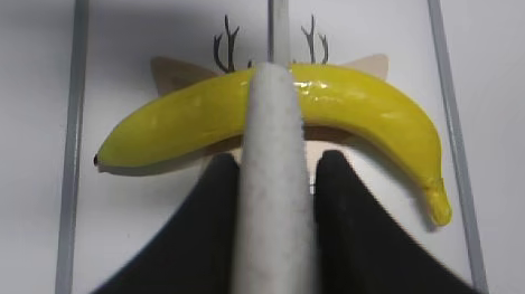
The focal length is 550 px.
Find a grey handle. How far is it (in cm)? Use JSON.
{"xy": [274, 208], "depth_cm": 9.9}
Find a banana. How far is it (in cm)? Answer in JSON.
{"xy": [362, 100], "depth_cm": 27.8}
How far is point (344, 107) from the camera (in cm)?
27.6
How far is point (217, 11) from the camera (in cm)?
32.6
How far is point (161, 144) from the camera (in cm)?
26.9
